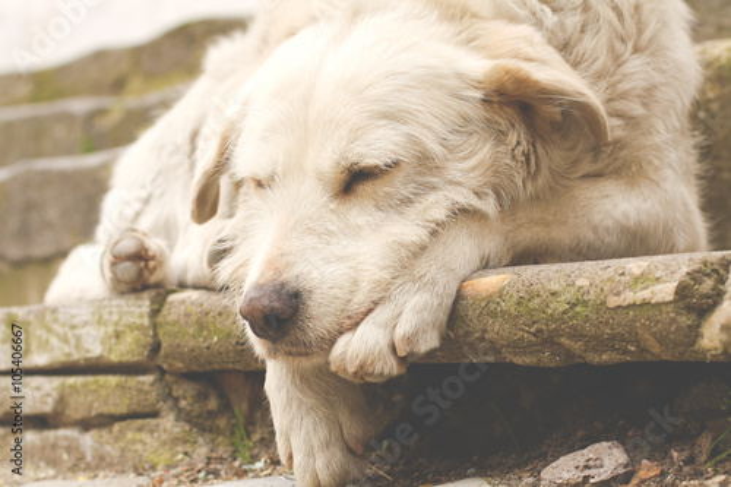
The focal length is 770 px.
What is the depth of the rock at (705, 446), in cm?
175.4
